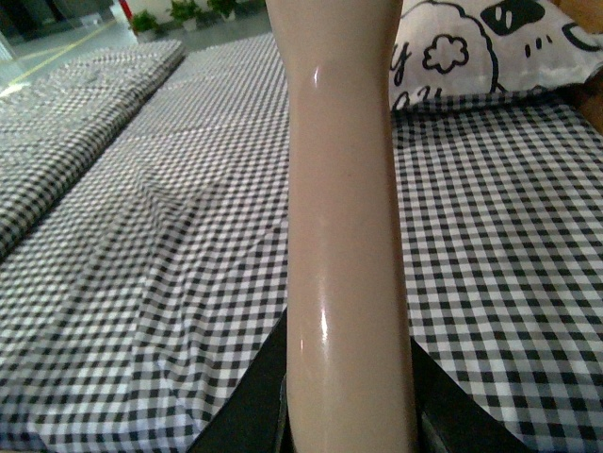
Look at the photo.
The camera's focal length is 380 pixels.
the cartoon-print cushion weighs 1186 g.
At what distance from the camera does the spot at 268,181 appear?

27 in

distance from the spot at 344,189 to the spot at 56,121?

47 in

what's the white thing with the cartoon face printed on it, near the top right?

a pillow or cushion

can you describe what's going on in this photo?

a smooth, shiny beige object stands upright in the foreground, with dark gripper-like parts at the bottom. behind it is a wide surface covered in checked cloth, with a white cartoon-print cushion at the top right. a few green potted plants can be seen blurred at the top left.

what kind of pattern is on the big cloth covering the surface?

small black and white checks

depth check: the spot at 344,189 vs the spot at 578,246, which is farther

the spot at 578,246

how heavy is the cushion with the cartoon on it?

1186 g

